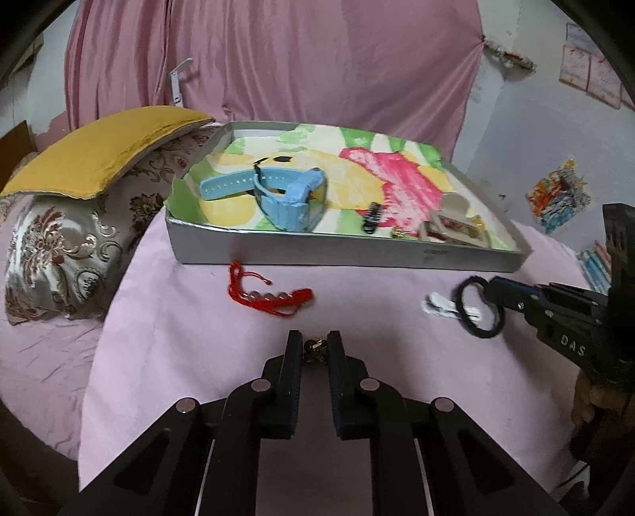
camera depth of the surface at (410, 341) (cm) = 14
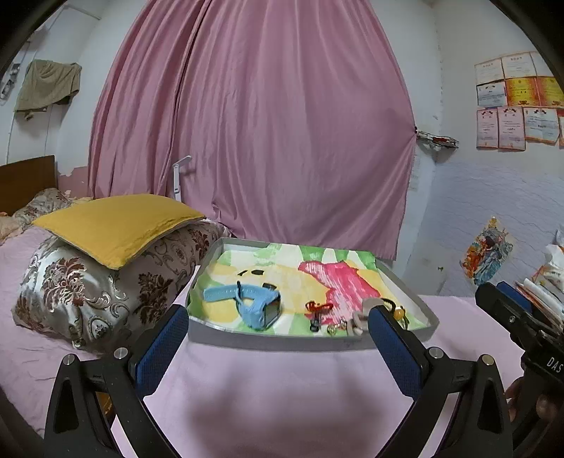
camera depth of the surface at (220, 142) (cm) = 121
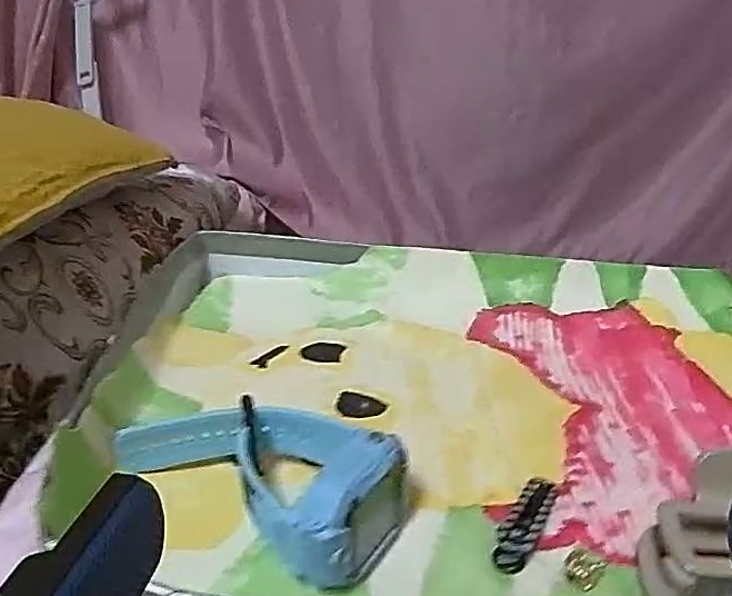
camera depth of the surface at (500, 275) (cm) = 39
